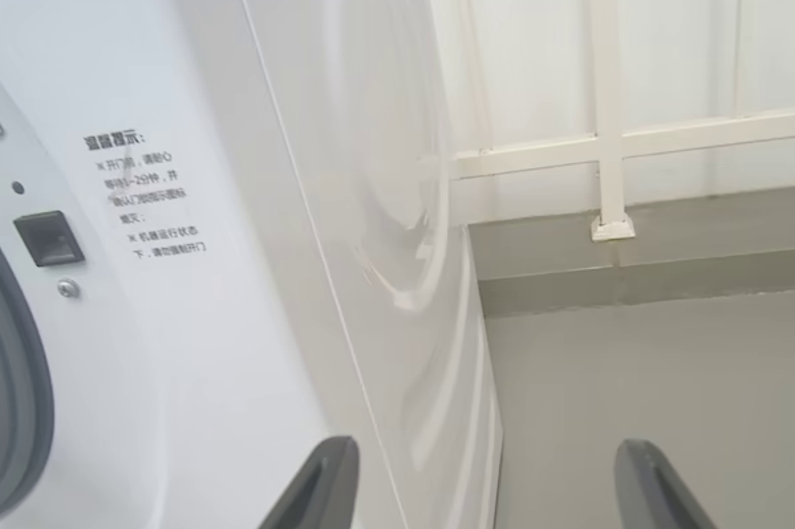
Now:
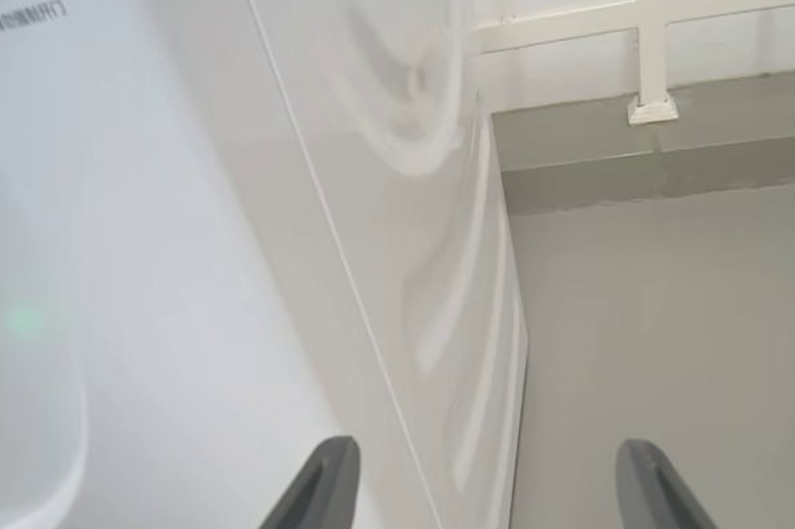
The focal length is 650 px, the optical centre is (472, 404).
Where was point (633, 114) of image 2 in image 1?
[595, 232]
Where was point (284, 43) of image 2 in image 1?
[330, 244]
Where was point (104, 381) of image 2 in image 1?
[182, 478]
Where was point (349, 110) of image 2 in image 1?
[368, 277]
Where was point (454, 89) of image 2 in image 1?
[442, 234]
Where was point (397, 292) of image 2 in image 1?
[398, 406]
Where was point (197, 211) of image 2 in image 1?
[274, 366]
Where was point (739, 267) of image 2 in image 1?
[690, 368]
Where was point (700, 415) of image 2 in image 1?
hidden
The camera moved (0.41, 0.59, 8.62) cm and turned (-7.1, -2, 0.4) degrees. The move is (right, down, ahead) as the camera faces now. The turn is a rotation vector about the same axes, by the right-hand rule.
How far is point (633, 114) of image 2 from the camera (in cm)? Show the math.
Same point in image 1: (595, 232)
Lens distortion: small
Without the rotation = (595, 232) rotated by (7.1, 2, -0.4) degrees = (623, 140)
Parallax in y = 140 - 114 = 26 px
Pixels from centre = 140 - 404 = -264 px
Depth = (focal length * move down - pixels from centre * move ahead) / parallax = (650 * 0.59 - (-264) * 8.62) / 26 = (383.5 - (-2275.68)) / 26 = 2659.18 / 26 = 102.3 cm
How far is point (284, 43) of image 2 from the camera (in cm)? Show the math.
Same point in image 1: (330, 244)
Lens distortion: small
Without the rotation = (330, 244) rotated by (7.1, 2, -0.4) degrees = (347, 158)
Parallax in y = 158 - 43 = 115 px
Pixels from centre = 158 - 404 = -246 px
Depth = (focal length * move down - pixels from centre * move ahead) / parallax = (650 * 0.59 - (-246) * 8.62) / 115 = (383.5 - (-2120.52)) / 115 = 2504.02 / 115 = 21.8 cm
